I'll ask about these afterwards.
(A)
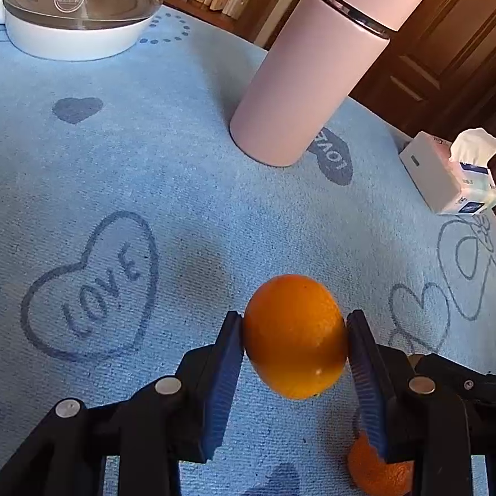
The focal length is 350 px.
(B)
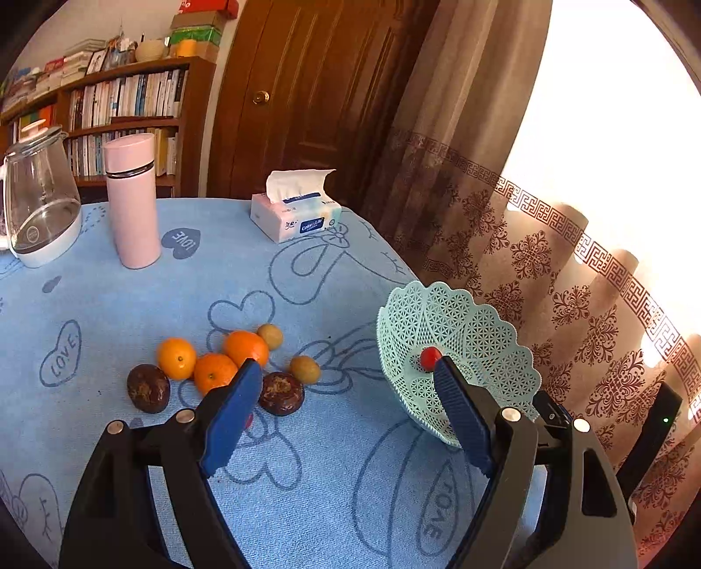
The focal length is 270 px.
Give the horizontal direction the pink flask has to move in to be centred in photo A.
left
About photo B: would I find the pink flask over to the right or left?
left
